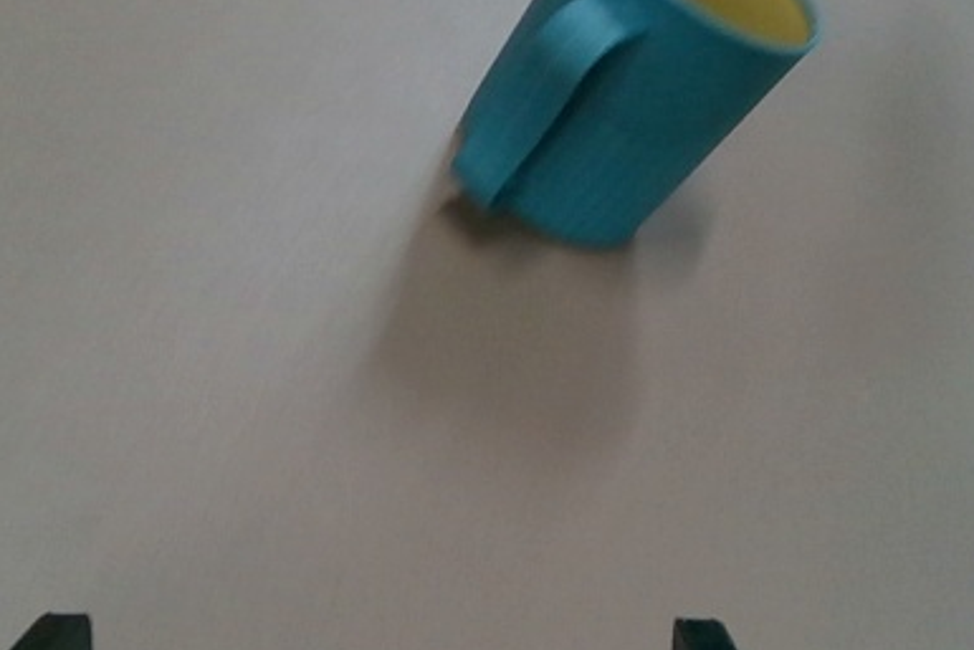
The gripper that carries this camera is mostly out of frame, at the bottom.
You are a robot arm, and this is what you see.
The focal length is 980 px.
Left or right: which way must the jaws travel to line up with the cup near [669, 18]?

It's right for the cup near [669, 18].

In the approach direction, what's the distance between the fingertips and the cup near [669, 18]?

Close to 11.3 centimetres.

